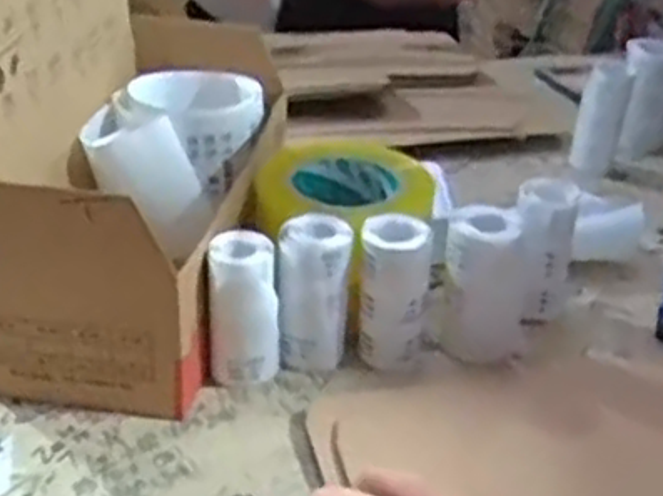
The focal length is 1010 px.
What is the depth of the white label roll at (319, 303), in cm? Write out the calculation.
Opposite edges: (317, 212), (305, 373)
Actual size: about 10.3 cm
Apparent size = sqrt((317 - 305)^2 + (373 - 212)^2) = 161 px
Distance from the camera = focal length * actual size / apparent size = 1010 * 10.3 / 161 = 64.6 cm
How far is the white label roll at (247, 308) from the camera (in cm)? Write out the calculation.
Opposite edges: (241, 229), (245, 386)
Actual size: about 9.8 cm
Apparent size = sqrt((245 - 241)^2 + (386 - 229)^2) = 157 px
Distance from the camera = focal length * actual size / apparent size = 1010 * 9.8 / 157 = 63.0 cm
